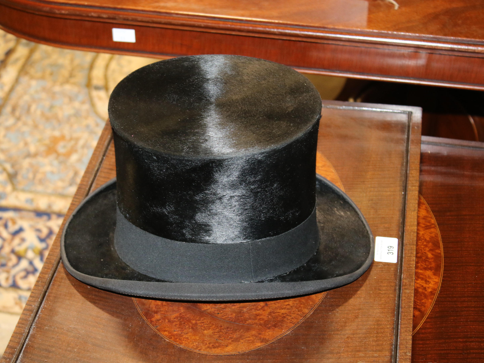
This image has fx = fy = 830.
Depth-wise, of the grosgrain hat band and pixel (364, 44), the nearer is the grosgrain hat band.
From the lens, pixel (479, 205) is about 1.021 meters away.
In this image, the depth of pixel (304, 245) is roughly 0.796 meters.
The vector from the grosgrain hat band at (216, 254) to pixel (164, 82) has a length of 0.172 meters.
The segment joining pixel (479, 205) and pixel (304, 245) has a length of 0.330 meters.
